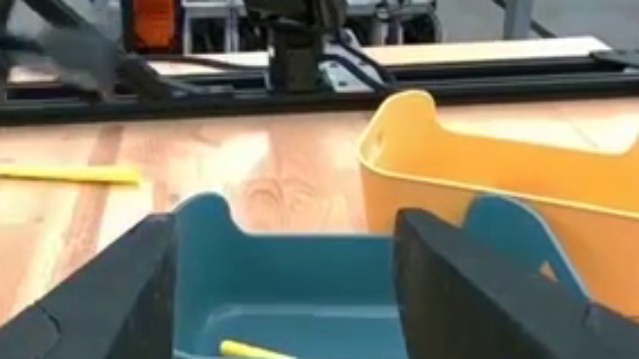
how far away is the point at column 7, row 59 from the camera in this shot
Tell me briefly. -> Depth: 34.2 cm.
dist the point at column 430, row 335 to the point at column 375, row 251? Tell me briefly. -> Just about 35.5 cm.
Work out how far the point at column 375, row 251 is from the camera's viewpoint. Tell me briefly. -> 45.0 cm, roughly.
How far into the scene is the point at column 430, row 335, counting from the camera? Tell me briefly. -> 9.7 cm, roughly.
